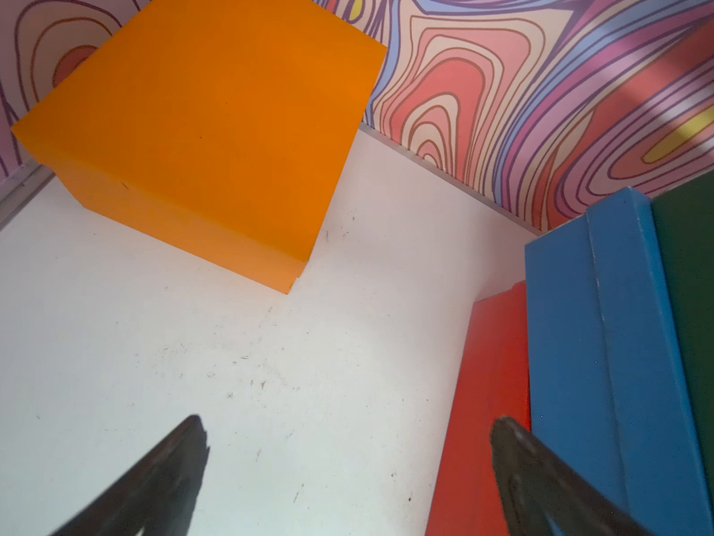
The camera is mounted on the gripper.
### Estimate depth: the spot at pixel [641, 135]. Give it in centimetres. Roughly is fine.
45 centimetres

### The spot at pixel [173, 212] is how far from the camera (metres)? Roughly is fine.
0.26 metres

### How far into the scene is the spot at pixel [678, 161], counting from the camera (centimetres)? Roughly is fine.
46 centimetres

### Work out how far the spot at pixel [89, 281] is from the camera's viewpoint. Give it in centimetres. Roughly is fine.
30 centimetres

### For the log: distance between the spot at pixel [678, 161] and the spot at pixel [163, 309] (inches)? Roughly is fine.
29 inches

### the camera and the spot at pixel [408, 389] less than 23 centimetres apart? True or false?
false

